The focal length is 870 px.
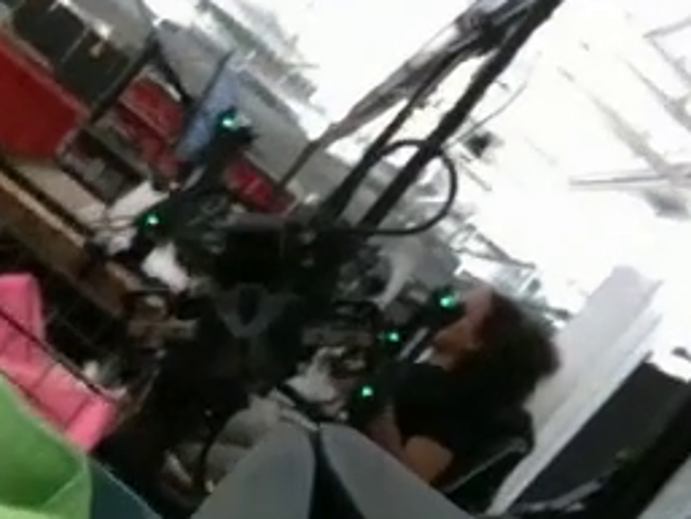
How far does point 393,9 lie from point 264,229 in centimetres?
456.6

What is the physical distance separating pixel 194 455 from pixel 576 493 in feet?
1.204

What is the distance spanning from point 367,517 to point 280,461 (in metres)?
0.014

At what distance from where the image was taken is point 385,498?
81 mm

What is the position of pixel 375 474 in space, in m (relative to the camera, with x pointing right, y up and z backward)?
(0.003, -0.022, -0.087)

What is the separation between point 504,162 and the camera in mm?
4994

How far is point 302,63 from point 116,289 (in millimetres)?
3371

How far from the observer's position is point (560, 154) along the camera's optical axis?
498.0 cm

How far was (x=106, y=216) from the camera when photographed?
218.0cm

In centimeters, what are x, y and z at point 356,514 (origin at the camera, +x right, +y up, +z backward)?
(0.1, -2.4, -7.9)

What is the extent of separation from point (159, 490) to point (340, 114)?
169.86 inches

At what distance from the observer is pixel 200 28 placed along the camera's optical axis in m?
4.904

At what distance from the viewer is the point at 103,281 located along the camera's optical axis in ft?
5.779

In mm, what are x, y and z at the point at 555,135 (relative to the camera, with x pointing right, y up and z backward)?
(1121, 666, -4971)

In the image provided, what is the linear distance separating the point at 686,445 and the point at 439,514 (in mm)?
823

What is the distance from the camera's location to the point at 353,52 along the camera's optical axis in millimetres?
4958

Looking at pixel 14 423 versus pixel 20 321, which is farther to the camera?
pixel 20 321

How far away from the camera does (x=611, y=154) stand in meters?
4.963

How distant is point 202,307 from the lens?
0.609 meters
